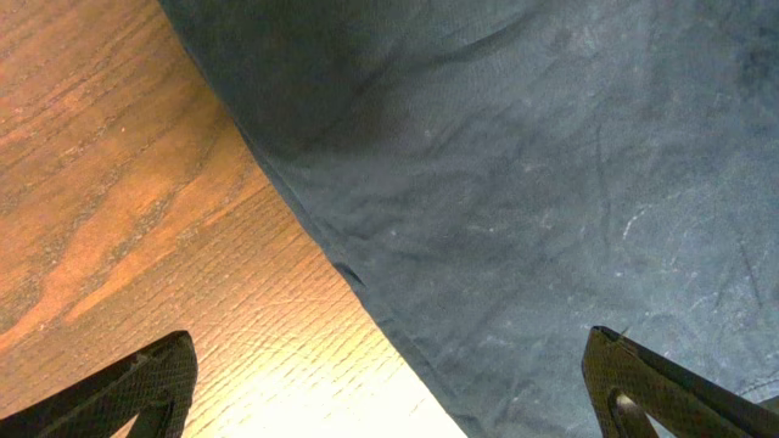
Input: Lining up with the grey garment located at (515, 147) — what's the left/right and up/down move for the gripper?
Output: right: 68 mm, then up: 18 mm
Input: How far forward must the end effector still travel before its fingertips draw level with the grey garment?
Output: about 135 mm
